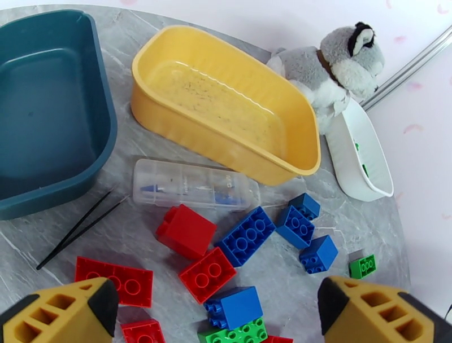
Out of the dark teal tub at pixel (59, 125) and the yellow tub at pixel (203, 94), the TCP is closer to the dark teal tub.
On the wrist cam picture, the plush toy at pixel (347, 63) is away from where the fingers aim, vertically, by 104 mm up.
The off-center distance of the plush toy from the gripper centerline is 182 mm to the right.
The gripper's remaining advance to be level with the plush toy is 255 mm.
